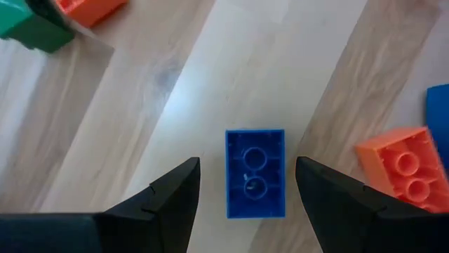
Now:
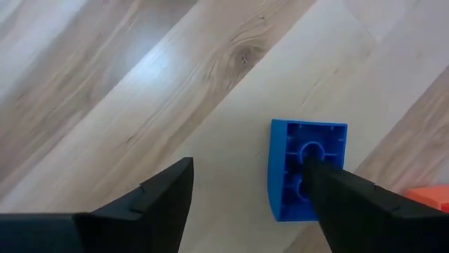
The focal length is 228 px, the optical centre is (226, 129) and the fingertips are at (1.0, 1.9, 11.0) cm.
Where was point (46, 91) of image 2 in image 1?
[29, 156]
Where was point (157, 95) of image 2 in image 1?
[106, 135]
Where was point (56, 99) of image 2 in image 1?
[37, 159]
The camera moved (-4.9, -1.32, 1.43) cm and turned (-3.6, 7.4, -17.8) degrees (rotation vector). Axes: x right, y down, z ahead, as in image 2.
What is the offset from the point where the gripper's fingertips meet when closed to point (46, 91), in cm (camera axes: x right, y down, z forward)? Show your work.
Same point in image 1: (29, 156)
Lens distortion: small
Corrected for the turn = (29, 156) rotated by (3.6, -7.4, 17.8) degrees = (-26, 70)
Shift in x = -26 − 46 = -72 px
Pixels from centre = -26 − 226 = -252 px
Depth = (focal length × move right − pixels from centre × move ahead) ÷ shift = (228 × (-4.9) − (-252) × 1.43) ÷ (-72) = (-1117.2 − (-360.36)) ÷ (-72) = -756.84 ÷ (-72) = 10.5 cm
Right of the camera = (x − centre x) × depth ÷ focal length = (46 − 226) × 10.5 ÷ 228 = -8.3 cm
Down from the camera = (y − centre y) × depth ÷ focal length = (91 − 129) × 10.5 ÷ 228 = -1.8 cm
From the fingertips = (right, down, depth) − fingertips = (-8.3, -1.8, 10.5) − (1.0, 1.9, 11.0) = (-9.3, -3.7, -0.5) cm
Would closing now pinch that exact spot? no
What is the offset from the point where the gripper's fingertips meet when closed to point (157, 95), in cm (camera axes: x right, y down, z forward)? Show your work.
Same point in image 1: (106, 135)
Lens distortion: small
Corrected for the turn = (106, 135) rotated by (3.6, -7.4, 17.8) degrees = (72, 76)
Shift in x = 72 − 157 = -85 px
Pixels from centre = 72 − 226 = -154 px
Depth = (focal length × move right − pixels from centre × move ahead) ÷ shift = (228 × (-4.9) − (-154) × 1.43) ÷ (-85) = (-1117.2 − (-220.22)) ÷ (-85) = -896.98 ÷ (-85) = 10.6 cm
Right of the camera = (x − centre x) × depth ÷ focal length = (157 − 226) × 10.6 ÷ 228 = -3.2 cm
Down from the camera = (y − centre y) × depth ÷ focal length = (95 − 129) × 10.6 ÷ 228 = -1.6 cm
From the fingertips = (right, down, depth) − fingertips = (-3.2, -1.6, 10.6) − (1.0, 1.9, 11.0) = (-4.2, -3.5, -0.4) cm
Would closing now pinch that exact spot? no
